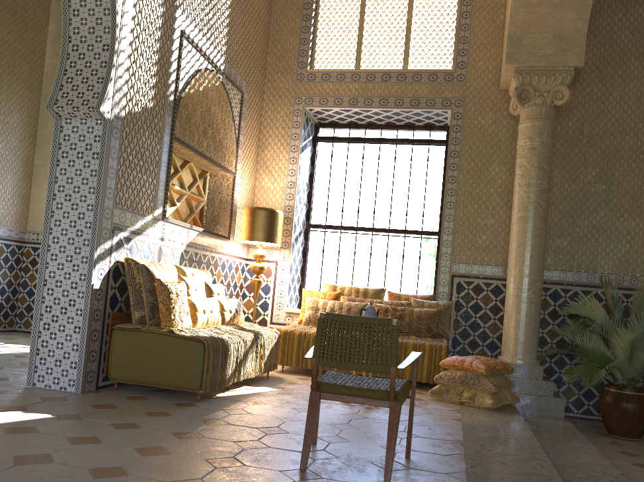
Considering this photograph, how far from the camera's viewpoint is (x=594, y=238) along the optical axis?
10139 millimetres

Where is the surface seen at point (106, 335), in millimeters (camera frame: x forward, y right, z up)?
(6907, -2564, -1127)

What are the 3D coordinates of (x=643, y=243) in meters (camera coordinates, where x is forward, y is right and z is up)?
(9.96, 5.46, -0.05)

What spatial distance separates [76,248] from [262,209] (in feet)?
13.5

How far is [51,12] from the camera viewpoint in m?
13.1

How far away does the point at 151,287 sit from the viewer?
7042 millimetres

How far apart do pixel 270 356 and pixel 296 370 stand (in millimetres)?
1397

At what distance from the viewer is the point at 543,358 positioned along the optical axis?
10.1 meters

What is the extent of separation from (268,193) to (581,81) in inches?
237

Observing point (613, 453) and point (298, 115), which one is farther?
point (298, 115)

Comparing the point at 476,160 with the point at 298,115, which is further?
the point at 298,115

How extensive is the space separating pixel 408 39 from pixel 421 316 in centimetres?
541

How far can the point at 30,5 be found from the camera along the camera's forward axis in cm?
1254

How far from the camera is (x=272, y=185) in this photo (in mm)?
11535

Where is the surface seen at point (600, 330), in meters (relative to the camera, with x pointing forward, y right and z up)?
(8.44, 4.05, -1.30)

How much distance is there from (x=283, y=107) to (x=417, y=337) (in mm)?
5216

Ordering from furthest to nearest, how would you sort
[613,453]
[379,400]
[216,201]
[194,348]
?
1. [216,201]
2. [613,453]
3. [194,348]
4. [379,400]

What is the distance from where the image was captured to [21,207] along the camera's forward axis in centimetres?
1249

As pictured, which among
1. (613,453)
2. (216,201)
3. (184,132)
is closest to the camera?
(613,453)

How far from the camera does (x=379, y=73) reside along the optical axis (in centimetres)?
1132

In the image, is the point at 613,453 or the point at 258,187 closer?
the point at 613,453

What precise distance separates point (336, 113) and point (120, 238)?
593 cm

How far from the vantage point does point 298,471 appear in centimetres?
429
